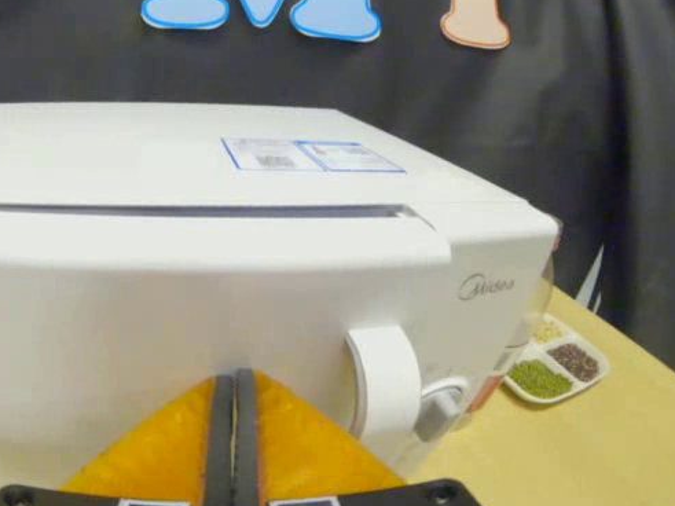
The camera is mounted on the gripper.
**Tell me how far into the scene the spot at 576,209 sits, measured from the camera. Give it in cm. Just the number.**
89.6

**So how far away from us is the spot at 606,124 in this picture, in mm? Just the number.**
835

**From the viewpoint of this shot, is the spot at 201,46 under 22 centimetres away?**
No

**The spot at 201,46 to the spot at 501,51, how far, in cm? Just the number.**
53.8

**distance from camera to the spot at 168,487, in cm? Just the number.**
8.6

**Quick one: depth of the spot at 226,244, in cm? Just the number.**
13.5

